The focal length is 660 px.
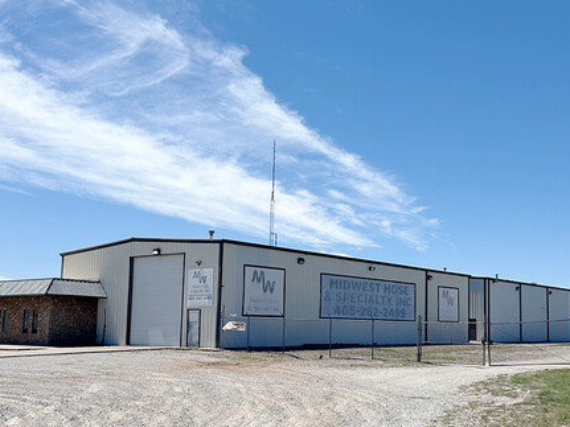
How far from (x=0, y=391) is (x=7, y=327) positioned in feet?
89.0

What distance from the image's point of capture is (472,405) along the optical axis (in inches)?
581

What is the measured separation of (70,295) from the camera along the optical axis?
39.2 metres

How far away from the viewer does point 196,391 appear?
1728 cm

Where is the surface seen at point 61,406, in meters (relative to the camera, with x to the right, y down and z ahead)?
(-4.75, 4.18, 14.61)

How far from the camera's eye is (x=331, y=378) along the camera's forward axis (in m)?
21.0

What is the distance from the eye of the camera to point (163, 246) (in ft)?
126

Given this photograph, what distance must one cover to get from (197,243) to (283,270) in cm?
528

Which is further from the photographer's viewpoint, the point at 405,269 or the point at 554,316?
the point at 554,316

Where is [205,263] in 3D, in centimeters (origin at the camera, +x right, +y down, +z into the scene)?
(-420, 280, 3629)

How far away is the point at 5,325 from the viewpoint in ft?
138

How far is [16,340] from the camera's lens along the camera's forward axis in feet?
135

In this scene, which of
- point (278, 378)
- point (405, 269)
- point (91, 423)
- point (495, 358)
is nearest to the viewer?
point (91, 423)

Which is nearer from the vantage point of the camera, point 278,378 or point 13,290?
point 278,378

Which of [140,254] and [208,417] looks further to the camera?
[140,254]

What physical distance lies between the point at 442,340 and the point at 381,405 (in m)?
35.4

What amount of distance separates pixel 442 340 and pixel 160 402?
36995 millimetres

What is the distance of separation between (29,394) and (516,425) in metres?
11.4

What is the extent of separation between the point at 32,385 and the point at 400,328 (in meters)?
31.8

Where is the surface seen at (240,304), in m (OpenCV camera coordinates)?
(-2.37, 5.02, 36.02)

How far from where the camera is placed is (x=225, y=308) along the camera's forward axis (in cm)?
3548

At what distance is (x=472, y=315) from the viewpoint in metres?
51.9

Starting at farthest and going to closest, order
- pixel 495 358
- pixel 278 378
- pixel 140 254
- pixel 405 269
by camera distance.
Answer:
pixel 405 269
pixel 140 254
pixel 495 358
pixel 278 378
